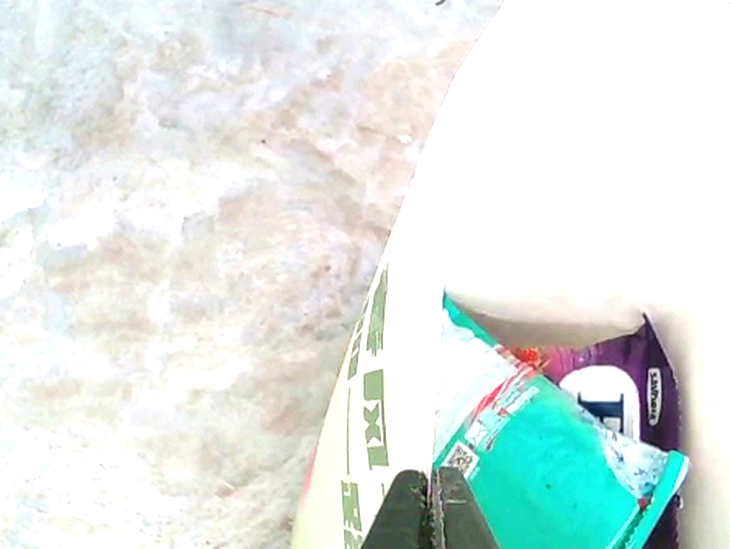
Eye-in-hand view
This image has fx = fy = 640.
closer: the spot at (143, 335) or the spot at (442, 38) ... The spot at (143, 335)
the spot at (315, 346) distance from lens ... 35.4 cm
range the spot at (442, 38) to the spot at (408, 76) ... 4.3 cm
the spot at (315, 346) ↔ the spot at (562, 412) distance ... 14.8 cm
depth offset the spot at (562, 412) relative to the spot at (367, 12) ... -18.2 cm
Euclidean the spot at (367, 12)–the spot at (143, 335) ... 25.5 cm
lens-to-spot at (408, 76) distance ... 42.4 cm
